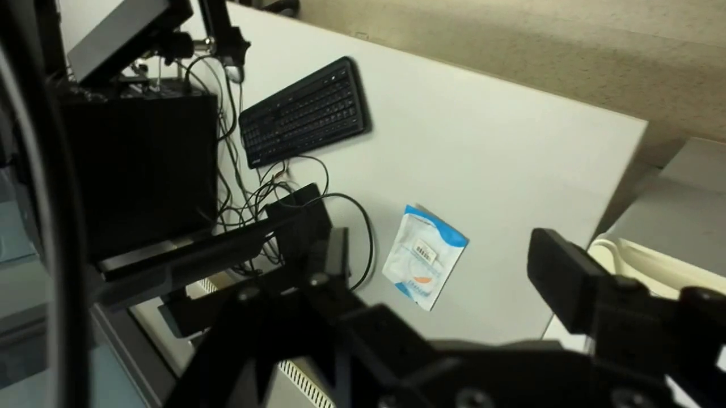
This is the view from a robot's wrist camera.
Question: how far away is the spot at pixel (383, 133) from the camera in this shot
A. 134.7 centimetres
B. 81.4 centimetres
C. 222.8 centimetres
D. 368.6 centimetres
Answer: B

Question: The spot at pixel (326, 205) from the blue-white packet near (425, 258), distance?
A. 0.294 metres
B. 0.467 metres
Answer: A

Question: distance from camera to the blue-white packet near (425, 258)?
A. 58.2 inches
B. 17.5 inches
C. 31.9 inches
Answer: C

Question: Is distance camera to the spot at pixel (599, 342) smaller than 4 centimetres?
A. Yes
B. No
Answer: B

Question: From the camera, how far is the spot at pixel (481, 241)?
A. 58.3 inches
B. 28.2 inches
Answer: B

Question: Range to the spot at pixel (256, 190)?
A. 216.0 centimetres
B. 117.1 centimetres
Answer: B

